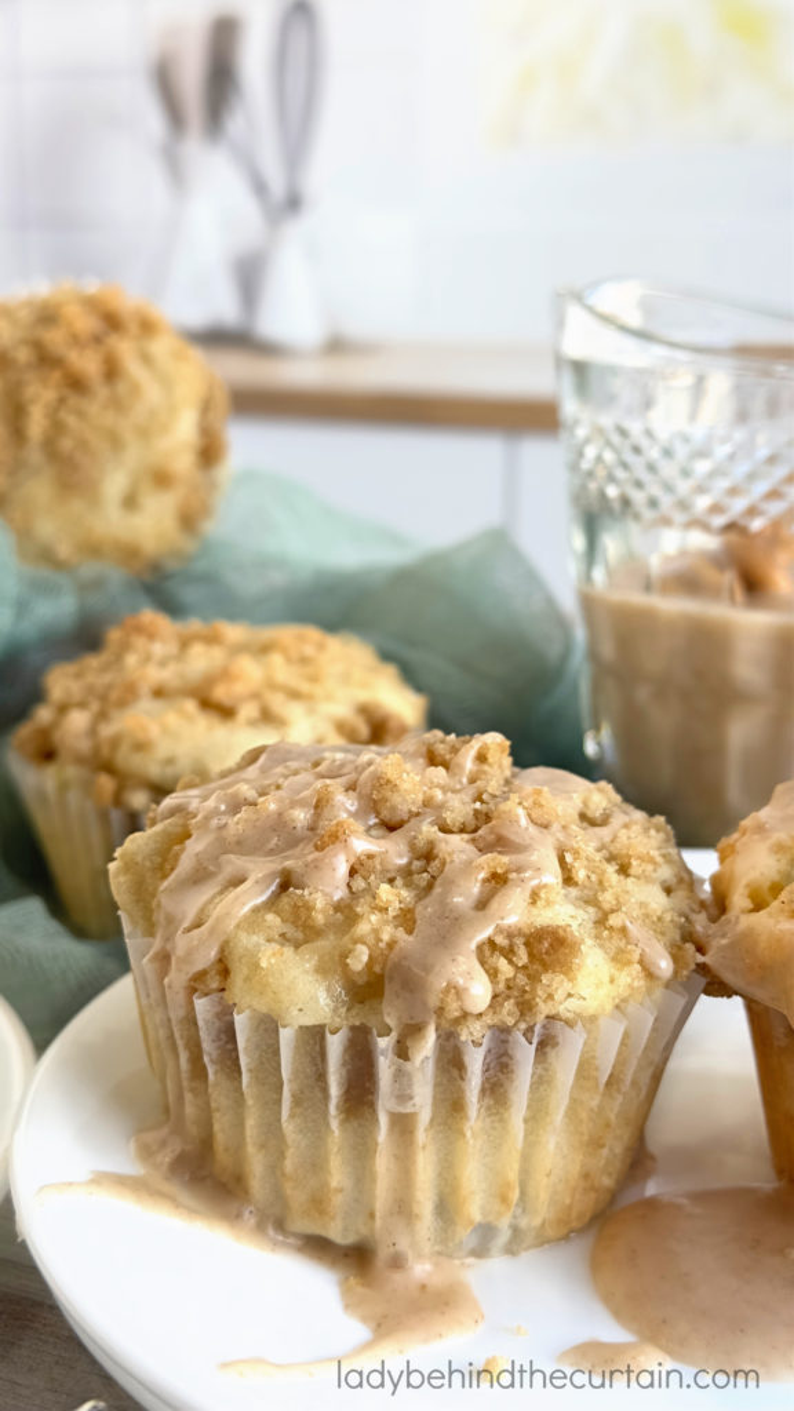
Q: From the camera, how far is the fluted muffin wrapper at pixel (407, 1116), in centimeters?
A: 26.4 centimeters, roughly.
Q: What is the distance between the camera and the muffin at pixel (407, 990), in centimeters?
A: About 25.1 centimeters from the camera.
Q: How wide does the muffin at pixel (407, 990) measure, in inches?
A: That'd be about 2.7 inches.
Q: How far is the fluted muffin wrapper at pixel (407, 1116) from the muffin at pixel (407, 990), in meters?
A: Best guess: 0.021 meters.
